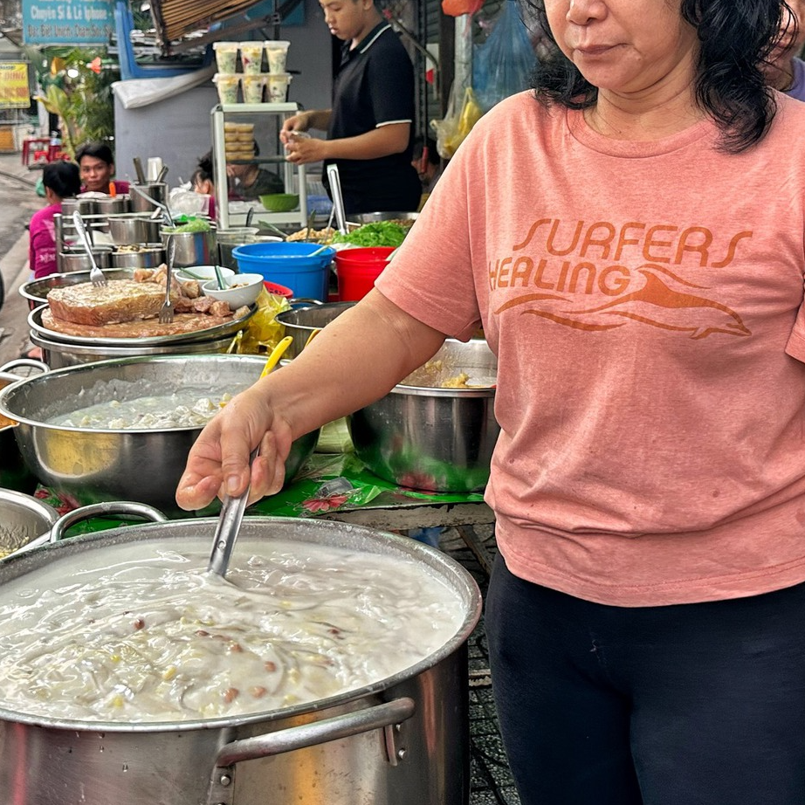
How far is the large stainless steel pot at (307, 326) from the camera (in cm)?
303.5
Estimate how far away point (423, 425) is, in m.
2.22
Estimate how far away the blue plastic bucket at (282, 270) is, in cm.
351.4
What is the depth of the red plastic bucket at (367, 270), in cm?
349.8
